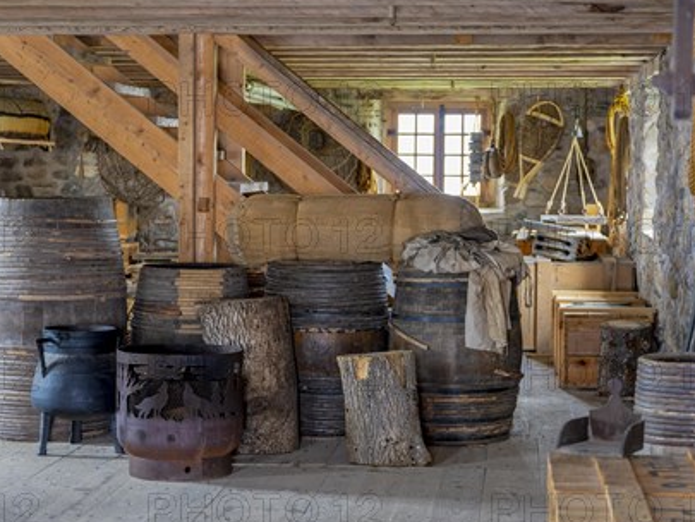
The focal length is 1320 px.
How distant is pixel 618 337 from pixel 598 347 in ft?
1.69

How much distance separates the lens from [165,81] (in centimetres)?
847

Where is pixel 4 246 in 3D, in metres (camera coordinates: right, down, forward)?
(-1.76, -0.08, 6.74)

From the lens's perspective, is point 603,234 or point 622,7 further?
point 603,234

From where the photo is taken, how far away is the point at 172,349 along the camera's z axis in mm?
6576

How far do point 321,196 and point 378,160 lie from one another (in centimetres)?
87

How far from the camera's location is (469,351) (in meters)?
6.87

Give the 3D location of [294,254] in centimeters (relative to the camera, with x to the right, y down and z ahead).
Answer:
(-31, -3, 761)

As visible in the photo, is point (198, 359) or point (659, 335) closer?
point (198, 359)

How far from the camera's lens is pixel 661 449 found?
475 centimetres

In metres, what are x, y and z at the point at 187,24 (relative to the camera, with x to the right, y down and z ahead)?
(-0.94, -1.39, 7.78)

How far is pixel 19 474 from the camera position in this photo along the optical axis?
6.22m

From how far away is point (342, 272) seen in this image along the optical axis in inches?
276

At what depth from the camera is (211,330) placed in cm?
649

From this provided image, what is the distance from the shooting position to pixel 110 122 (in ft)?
27.4

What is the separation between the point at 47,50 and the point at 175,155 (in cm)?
107

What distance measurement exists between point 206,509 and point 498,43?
14.4 ft

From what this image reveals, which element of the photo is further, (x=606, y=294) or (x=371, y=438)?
(x=606, y=294)

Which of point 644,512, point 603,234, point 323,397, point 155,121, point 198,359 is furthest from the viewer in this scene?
point 603,234

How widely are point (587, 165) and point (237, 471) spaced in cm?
841

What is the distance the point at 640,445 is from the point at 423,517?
4.11ft

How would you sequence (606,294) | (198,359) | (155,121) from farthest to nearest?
1. (606,294)
2. (155,121)
3. (198,359)

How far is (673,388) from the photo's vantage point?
4.70m
